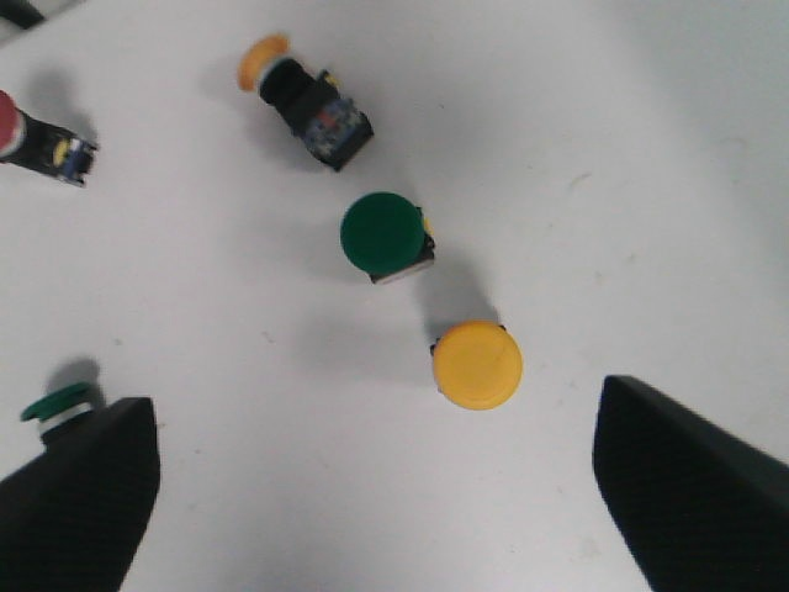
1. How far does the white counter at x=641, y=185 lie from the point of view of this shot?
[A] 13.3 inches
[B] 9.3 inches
A
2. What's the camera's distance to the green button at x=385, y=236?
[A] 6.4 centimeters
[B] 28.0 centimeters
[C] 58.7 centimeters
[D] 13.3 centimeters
B
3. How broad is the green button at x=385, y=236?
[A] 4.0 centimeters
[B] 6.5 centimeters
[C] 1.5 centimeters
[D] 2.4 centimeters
A
